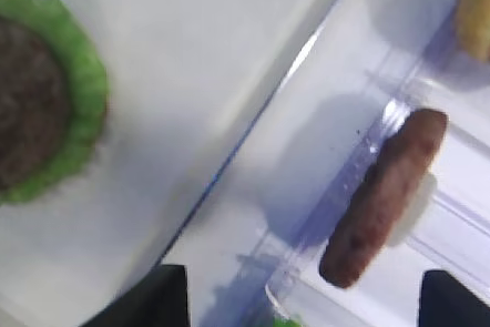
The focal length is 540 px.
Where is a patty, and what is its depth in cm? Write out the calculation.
Location: (11, 92)
Edge pixels: (12, 21), (12, 186)
Apparent size = 186 - 21 = 165 px
Physical size ≈ 8.0 cm
Distance from the camera = focal length * physical size / apparent size = 540 * 8.0 / 165 = 26.2 cm
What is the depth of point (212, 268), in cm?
30.3
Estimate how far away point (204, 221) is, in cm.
30.2
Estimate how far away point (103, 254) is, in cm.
30.5
